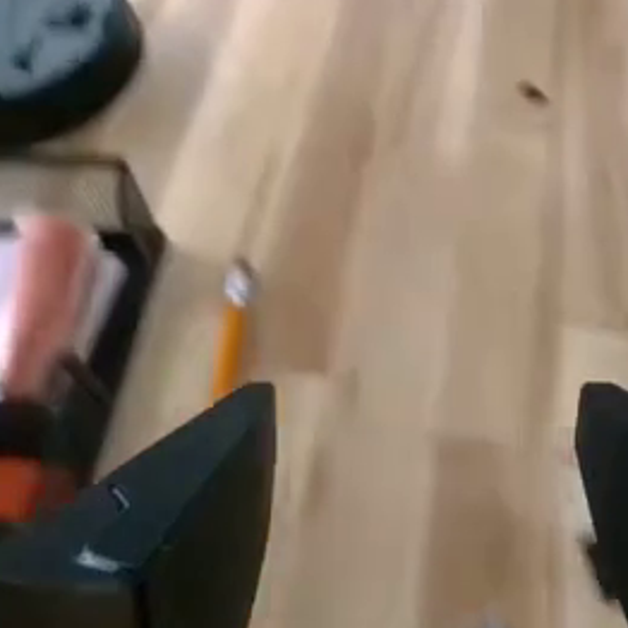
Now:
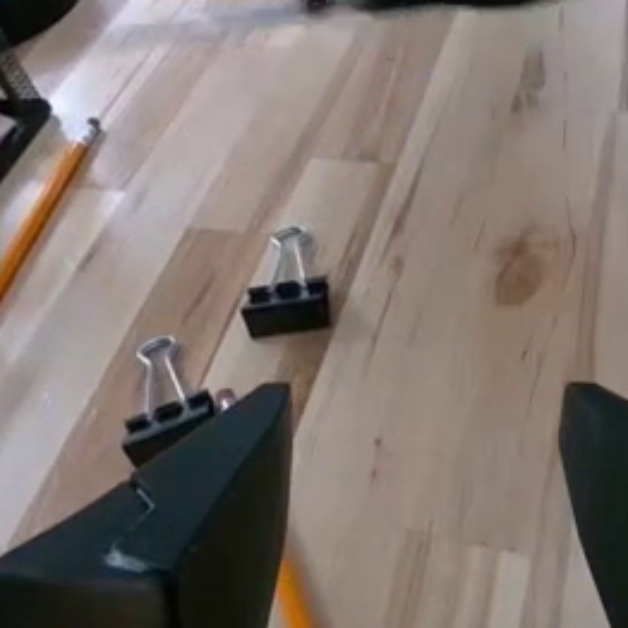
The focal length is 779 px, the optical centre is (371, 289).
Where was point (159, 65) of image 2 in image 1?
[295, 173]
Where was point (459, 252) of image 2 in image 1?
out of view
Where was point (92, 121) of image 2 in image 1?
[238, 262]
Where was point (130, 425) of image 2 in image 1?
out of view
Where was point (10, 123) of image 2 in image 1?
[117, 262]
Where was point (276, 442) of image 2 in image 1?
on the gripper
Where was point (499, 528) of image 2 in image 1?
out of view
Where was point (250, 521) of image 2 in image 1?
on the gripper
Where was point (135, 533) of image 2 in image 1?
on the gripper
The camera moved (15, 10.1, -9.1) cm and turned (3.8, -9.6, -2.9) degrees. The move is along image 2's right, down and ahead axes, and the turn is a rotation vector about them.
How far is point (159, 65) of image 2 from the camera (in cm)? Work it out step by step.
In image 1: (295, 173)
Lens distortion: small
Without the rotation = (295, 173) rotated by (-3.8, 9.6, 2.9) degrees = (431, 225)
Shift in x = 431 - 159 = 272 px
Pixels from centre = 431 - 371 = 60 px
Depth = (focal length × move right - pixels from centre × move ahead) / shift = (779 × 15 - 60 × (-9.1)) / 272 = (11685 - (-546)) / 272 = 12231 / 272 = 45.0 cm
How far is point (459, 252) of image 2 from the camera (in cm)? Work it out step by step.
In image 1: out of view, so can't triangulate
Depth ≈ 31.7 cm
